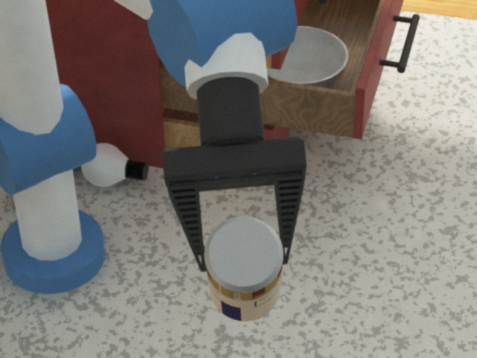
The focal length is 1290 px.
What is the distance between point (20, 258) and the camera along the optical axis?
1589mm

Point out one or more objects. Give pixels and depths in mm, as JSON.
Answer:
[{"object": "can", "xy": [244, 268], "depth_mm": 1068}]

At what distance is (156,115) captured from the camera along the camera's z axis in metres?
1.701

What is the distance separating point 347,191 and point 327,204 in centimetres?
3.8

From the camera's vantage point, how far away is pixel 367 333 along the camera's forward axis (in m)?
1.539

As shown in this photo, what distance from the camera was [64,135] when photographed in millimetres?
1468

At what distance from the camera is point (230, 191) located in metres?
1.726

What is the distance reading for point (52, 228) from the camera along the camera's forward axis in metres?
1.551

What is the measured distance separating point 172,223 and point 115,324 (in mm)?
184

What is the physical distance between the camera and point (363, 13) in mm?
1854

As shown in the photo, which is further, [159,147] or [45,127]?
[159,147]

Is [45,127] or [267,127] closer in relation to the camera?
[45,127]

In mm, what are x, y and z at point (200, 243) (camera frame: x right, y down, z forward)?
(-33, 57, 1132)

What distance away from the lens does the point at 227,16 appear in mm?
1157

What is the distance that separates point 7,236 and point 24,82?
281 millimetres

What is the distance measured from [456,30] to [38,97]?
80.5cm

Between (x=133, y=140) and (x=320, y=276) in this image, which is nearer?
(x=320, y=276)

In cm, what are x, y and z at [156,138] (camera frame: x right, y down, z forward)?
(-10.9, -5.4, 172.8)
